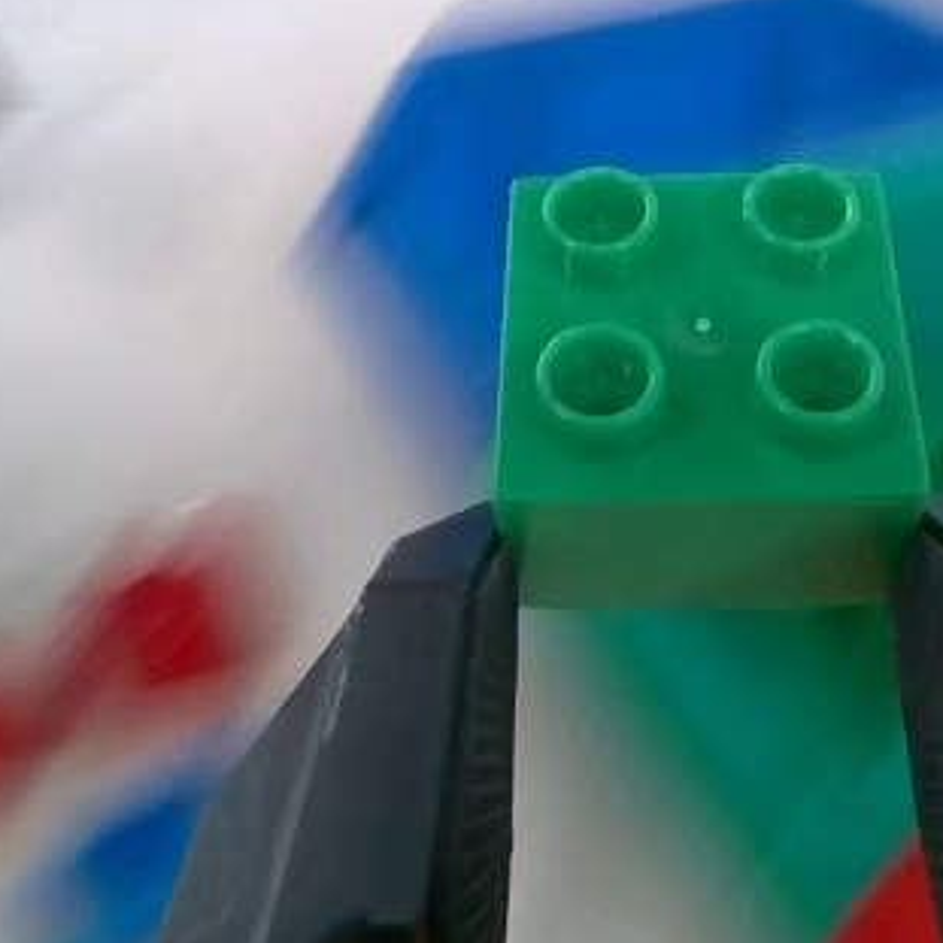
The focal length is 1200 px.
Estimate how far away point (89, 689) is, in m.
0.238
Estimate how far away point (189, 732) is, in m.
0.234
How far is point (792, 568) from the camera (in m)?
0.097
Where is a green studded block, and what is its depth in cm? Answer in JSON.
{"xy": [711, 383], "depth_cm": 9.3}
